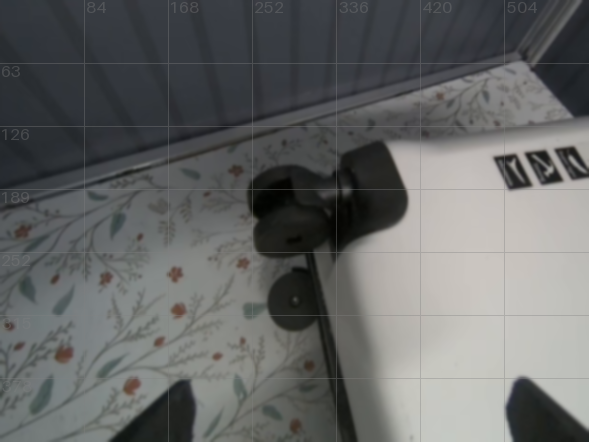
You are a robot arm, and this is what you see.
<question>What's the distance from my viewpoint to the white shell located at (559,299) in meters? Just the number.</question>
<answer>0.167</answer>
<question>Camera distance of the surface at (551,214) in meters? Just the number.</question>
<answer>0.191</answer>
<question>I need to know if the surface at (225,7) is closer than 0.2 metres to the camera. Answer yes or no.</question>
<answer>No</answer>
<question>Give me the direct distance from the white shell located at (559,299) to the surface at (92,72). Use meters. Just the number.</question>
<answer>0.469</answer>
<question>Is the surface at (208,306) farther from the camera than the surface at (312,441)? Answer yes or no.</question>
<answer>Yes</answer>
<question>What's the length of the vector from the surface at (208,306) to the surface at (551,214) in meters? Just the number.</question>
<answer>0.341</answer>
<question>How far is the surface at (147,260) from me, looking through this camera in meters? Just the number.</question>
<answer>0.405</answer>
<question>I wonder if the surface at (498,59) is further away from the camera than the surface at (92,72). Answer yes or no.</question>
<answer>Yes</answer>
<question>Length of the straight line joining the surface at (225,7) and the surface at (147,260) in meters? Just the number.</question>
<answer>0.280</answer>
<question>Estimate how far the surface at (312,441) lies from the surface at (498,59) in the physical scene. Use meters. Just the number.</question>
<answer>0.712</answer>
